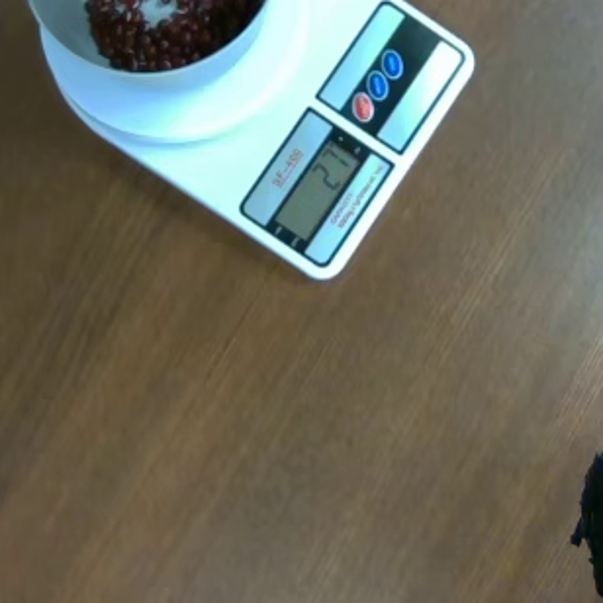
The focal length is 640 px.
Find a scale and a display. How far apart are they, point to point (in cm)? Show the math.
Scale: at (286, 141), depth ~ 33.6 cm
Display: at (318, 192), depth ~ 33.5 cm
Difference across the image ~ 3.2 cm
Depth difference = 33.6 - 33.5 = 0.1 cm
Distance = sqrt(difference across the image**2 + depth difference**2) = sqrt(3.2**2 + 0.1**2) = 3.2 cm
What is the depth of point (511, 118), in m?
0.355
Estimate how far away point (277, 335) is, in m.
0.342
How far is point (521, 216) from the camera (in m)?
0.346
